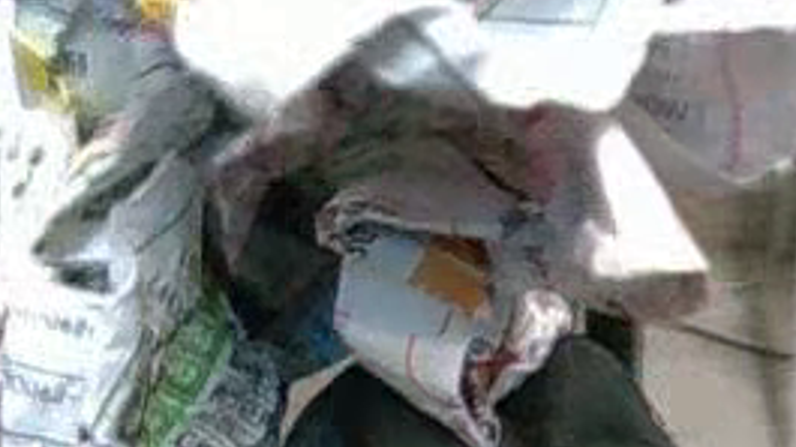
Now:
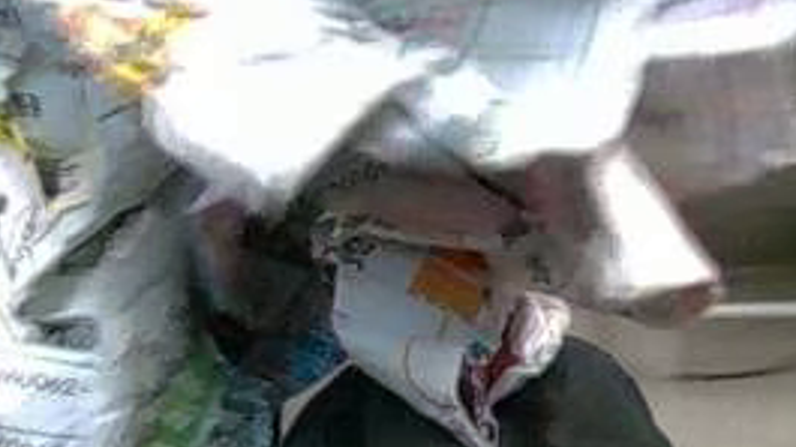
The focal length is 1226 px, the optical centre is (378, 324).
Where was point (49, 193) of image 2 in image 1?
moved
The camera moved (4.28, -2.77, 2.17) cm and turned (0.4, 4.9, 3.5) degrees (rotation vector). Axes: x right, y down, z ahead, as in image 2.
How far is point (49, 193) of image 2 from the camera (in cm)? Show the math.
In image 1: it moved, so can't triangulate
Estimated depth ≈ 9.0 cm
